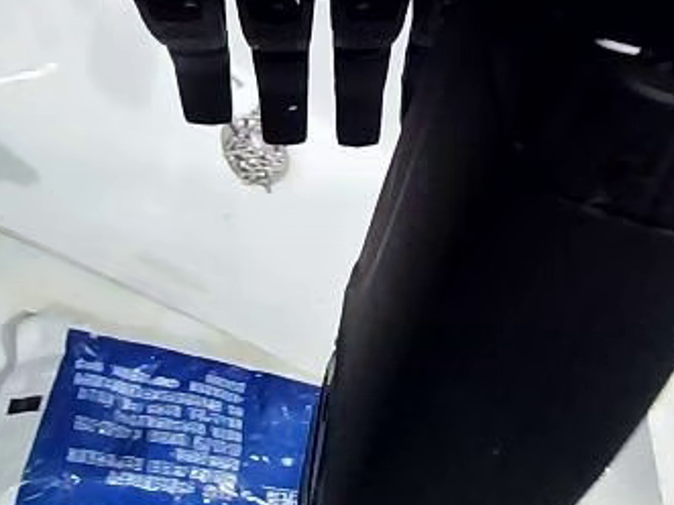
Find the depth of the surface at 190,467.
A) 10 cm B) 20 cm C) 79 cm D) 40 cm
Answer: B) 20 cm
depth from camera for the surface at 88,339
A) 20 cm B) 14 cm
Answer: A) 20 cm
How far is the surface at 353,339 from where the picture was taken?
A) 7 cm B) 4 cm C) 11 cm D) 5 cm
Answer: A) 7 cm
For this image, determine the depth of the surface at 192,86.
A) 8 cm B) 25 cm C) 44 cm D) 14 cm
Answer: D) 14 cm
